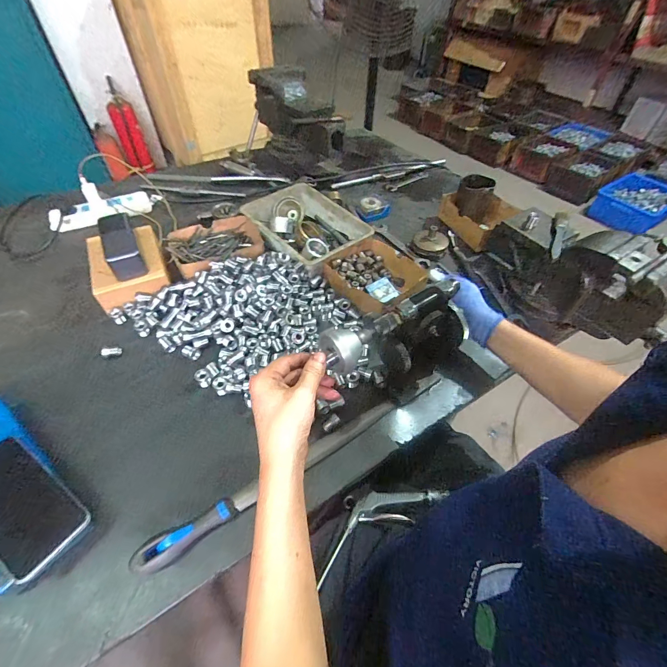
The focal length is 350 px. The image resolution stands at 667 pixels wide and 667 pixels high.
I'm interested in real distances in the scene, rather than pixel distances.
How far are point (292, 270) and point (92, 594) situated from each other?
523 mm

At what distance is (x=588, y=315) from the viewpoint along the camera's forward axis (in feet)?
1.984

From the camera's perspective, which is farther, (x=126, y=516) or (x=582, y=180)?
(x=582, y=180)

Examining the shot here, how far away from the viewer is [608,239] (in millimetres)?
561

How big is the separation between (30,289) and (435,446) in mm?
806

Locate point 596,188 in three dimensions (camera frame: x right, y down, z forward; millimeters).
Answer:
(1636, -904, 2154)

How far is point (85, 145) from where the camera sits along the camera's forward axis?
1.854 meters

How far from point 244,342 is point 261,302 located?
8.4cm

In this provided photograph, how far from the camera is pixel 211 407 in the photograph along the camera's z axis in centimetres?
51.0

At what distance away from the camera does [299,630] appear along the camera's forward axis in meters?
0.255

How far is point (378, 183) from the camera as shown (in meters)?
0.975

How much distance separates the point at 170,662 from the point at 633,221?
2.688 metres

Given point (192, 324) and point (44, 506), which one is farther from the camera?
point (192, 324)

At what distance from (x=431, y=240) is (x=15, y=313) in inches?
31.80

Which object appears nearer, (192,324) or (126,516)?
(126,516)

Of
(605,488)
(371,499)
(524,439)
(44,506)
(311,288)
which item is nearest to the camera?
(605,488)

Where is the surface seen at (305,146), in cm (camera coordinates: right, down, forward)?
(-8.1, -54.6, 100.7)

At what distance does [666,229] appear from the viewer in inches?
76.39

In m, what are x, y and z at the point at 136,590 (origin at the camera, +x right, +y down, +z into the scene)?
(-0.213, 0.277, 0.374)

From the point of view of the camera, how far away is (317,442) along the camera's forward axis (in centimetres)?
46.7

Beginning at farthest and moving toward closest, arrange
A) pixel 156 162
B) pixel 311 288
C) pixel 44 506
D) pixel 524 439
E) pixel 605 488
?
pixel 156 162 → pixel 524 439 → pixel 311 288 → pixel 44 506 → pixel 605 488

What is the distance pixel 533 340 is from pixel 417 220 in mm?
475

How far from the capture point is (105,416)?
49.8cm
